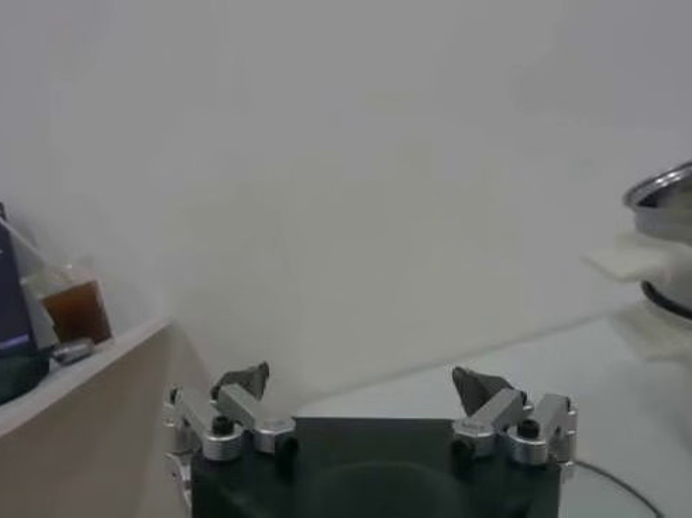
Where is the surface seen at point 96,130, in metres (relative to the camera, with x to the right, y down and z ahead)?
(-0.359, -0.185, 0.666)

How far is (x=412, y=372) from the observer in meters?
0.67

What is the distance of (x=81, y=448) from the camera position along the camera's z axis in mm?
768

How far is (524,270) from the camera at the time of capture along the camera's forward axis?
2.112 feet

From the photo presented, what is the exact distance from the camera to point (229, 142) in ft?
2.13

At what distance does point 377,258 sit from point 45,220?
0.50 meters

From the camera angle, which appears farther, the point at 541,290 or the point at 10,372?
the point at 541,290

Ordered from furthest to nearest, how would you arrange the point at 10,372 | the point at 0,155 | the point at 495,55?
the point at 0,155, the point at 495,55, the point at 10,372

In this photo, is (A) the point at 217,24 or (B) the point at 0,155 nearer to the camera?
(A) the point at 217,24

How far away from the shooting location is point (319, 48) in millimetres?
619

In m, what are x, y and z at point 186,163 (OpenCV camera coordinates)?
(-0.227, -0.135, 0.661)

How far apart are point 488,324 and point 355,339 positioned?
190 mm

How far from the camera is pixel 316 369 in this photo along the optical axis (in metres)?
0.69

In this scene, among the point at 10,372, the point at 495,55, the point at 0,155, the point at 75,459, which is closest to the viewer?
the point at 10,372

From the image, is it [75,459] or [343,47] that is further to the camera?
[75,459]

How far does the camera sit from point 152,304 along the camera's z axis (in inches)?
27.77

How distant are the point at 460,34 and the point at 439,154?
153 millimetres

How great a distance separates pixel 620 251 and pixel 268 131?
0.47 m

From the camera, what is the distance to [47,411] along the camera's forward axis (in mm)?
763

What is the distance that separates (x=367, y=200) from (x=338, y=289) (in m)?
0.13

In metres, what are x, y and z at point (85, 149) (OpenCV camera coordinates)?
(-0.380, -0.159, 0.672)

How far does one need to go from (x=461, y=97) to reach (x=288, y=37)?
24.3 cm

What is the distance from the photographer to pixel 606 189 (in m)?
0.62
